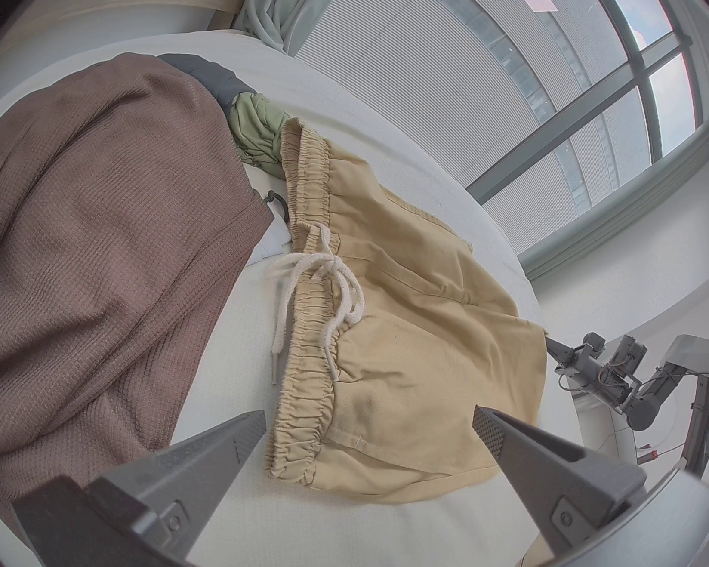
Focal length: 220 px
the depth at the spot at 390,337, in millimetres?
About 180 millimetres

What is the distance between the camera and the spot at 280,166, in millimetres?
About 224 millimetres

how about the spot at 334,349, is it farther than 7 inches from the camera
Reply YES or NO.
NO

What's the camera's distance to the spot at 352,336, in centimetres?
About 14.9 centimetres

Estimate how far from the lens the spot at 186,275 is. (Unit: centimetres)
About 10.5 centimetres

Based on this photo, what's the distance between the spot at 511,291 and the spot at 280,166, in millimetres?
About 705 millimetres

